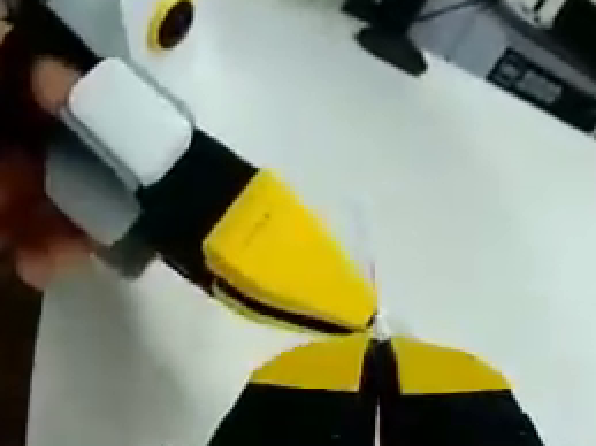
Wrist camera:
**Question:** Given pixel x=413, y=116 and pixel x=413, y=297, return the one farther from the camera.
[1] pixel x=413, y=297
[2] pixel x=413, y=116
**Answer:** 2

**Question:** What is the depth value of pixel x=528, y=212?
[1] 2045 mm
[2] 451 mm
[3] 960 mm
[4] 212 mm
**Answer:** 2

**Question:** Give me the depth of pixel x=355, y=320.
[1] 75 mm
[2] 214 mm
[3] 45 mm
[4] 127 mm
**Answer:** 4

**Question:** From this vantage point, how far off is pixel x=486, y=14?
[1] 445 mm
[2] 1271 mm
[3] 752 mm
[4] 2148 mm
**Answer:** 4

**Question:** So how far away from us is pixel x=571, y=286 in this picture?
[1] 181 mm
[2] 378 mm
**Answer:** 2

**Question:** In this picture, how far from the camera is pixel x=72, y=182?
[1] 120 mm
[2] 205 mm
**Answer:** 1

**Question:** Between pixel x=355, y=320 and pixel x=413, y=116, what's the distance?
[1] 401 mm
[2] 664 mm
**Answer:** 1

